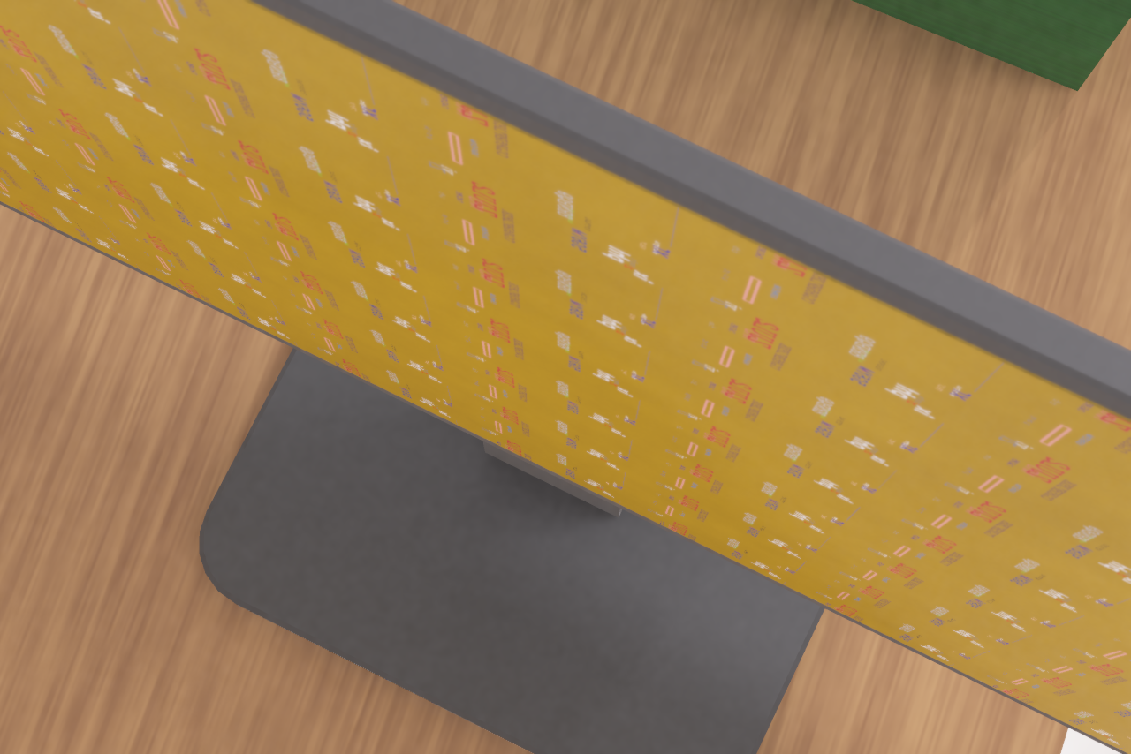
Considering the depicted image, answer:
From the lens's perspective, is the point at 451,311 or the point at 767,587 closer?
the point at 451,311

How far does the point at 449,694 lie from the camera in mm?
805

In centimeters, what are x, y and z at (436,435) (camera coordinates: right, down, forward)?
(-4.8, 2.2, 82.4)

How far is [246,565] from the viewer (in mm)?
814

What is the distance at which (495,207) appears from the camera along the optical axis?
419 millimetres

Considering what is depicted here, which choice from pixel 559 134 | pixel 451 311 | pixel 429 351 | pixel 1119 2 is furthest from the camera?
pixel 1119 2

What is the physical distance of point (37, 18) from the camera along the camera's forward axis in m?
0.45

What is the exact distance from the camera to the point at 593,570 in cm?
81.4

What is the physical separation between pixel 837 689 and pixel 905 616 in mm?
173

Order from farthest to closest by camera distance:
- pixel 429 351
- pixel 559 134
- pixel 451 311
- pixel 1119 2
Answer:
1. pixel 1119 2
2. pixel 429 351
3. pixel 451 311
4. pixel 559 134

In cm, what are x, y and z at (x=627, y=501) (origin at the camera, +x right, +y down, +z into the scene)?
(1.9, 3.9, 69.4)

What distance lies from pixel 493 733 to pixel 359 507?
96 mm

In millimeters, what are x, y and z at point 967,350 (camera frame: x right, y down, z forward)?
(65, -4, 359)

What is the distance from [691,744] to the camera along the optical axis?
802 mm

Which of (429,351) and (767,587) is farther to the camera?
(767,587)

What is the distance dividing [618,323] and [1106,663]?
0.602 ft

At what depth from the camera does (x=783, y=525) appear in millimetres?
601

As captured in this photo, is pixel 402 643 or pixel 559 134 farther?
pixel 402 643

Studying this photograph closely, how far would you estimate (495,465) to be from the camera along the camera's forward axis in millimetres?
822

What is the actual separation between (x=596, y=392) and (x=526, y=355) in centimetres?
2.0

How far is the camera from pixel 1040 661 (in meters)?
0.61

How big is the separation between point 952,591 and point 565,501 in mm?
267

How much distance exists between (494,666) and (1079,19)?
0.32 meters
